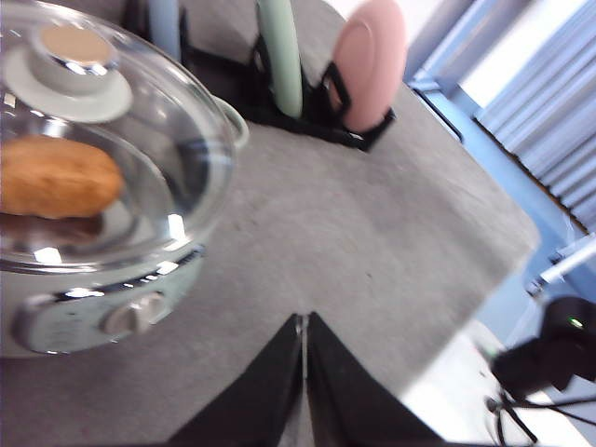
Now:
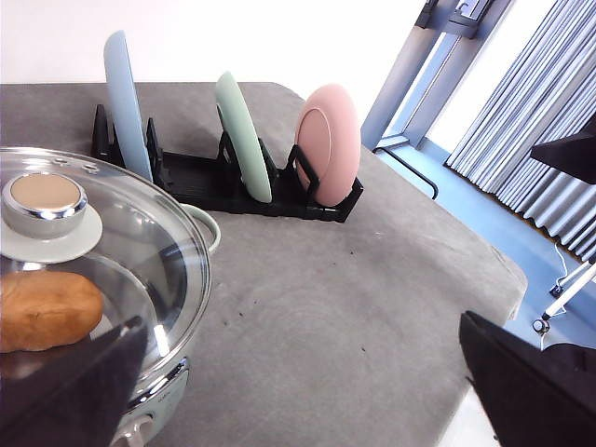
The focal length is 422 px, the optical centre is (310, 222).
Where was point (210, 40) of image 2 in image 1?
out of view
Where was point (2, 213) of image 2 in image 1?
[29, 60]
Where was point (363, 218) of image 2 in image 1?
[388, 151]
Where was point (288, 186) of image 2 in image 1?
[316, 106]
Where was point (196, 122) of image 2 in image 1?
[227, 22]
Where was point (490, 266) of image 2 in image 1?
[506, 220]
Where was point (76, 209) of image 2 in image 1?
[104, 67]
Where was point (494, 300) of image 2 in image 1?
[504, 252]
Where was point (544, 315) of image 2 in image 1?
[539, 279]
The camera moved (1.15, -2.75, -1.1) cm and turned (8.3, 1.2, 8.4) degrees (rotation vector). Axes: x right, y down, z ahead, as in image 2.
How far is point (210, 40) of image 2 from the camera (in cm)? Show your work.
Match in image 1: out of view, so can't triangulate
Depth ≈ 93.8 cm
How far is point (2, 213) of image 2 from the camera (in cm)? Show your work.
Match in image 1: (29, 60)
Lens distortion: small
Corrected for the turn = (29, 60) rotated by (-8.3, -1.2, -8.4) degrees = (11, 167)
Disparity in y = 167 - 213 = -46 px
Pixels from centre = 167 - 222 = -55 px
Depth = (focal length * move down - pixels from centre * move ahead) / disparity = (422 * (-2.75) - (-55) * (-1.1)) / (-46) = (-1160.5 - 60.5) / (-46) = -1221 / (-46) = 26.5 cm
